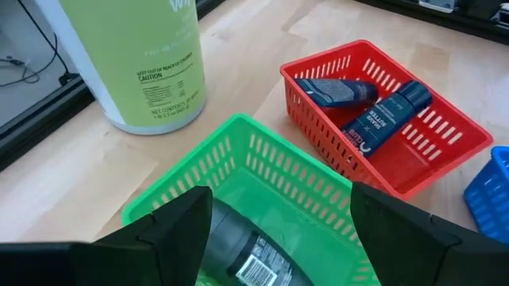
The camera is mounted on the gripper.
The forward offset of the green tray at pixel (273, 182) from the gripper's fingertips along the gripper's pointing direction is 10.8 cm.
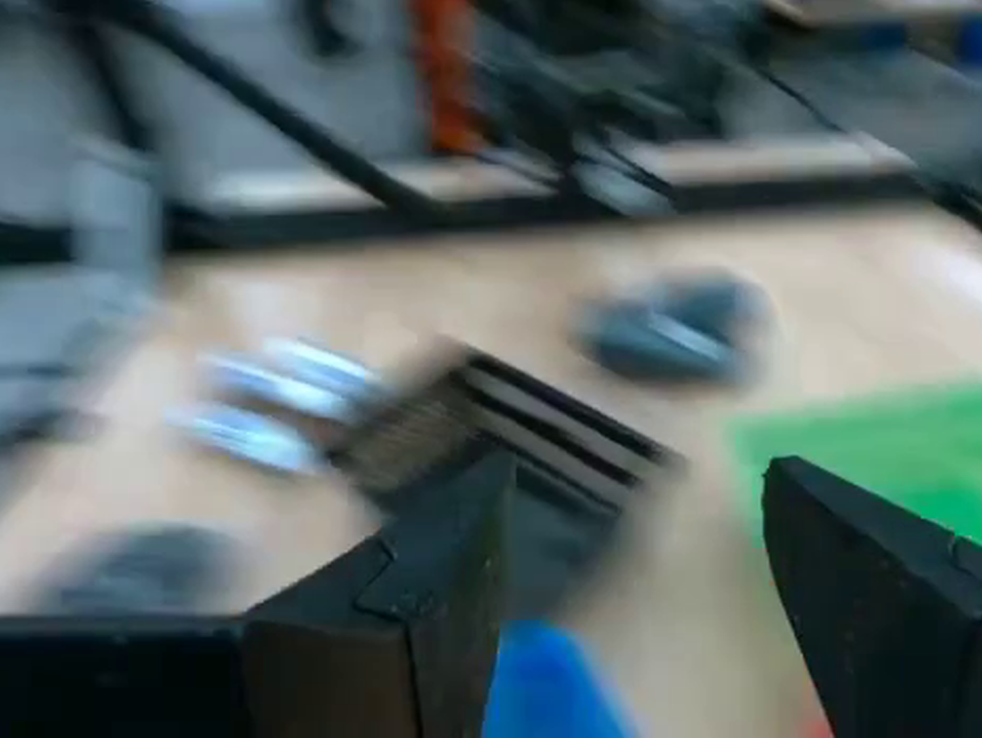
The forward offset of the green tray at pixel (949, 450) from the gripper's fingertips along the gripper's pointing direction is 21.5 cm.
